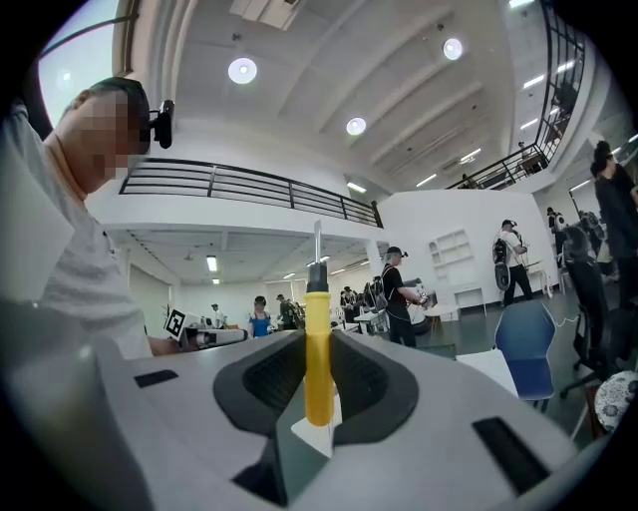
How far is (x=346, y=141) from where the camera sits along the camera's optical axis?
459.7cm

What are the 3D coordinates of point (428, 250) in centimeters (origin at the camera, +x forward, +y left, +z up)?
(327.4, -268.3, 16.2)

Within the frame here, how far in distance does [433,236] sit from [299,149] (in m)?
4.111

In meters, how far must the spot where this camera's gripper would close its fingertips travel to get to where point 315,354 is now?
0.031

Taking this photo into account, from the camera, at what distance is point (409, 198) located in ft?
12.071

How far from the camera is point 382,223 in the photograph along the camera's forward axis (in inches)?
175.75

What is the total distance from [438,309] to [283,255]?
3.728 metres

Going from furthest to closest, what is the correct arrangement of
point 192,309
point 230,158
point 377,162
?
point 377,162, point 192,309, point 230,158

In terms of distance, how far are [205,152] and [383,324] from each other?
17.850 feet

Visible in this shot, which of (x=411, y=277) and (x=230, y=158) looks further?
(x=411, y=277)

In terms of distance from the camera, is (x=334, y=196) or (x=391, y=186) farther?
(x=391, y=186)

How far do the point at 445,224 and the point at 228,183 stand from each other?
462.0 centimetres

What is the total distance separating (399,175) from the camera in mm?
6366

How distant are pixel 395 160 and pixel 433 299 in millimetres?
5868

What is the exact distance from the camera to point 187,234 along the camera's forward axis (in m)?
2.145

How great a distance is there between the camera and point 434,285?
10.298 ft

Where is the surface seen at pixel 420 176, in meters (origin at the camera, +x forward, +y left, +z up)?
(6.360, -5.136, 4.128)

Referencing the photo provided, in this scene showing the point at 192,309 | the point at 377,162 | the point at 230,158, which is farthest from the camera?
the point at 377,162

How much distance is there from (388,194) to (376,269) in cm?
415.9

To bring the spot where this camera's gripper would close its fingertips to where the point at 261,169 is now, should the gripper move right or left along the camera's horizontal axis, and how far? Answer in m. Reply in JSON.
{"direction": "left", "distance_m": 1.226}

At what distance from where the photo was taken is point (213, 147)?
2.266 metres

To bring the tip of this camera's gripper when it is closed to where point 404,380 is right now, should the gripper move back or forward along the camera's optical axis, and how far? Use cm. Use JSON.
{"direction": "back", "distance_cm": 5.2}

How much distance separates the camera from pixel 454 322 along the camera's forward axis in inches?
91.08

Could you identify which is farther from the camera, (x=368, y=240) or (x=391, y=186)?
(x=391, y=186)

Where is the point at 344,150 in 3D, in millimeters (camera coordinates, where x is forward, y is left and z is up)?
(4705, -870, 3807)

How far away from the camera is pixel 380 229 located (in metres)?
4.191

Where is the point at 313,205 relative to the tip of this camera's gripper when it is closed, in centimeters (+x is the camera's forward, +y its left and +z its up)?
(321.8, 14.3, 122.5)
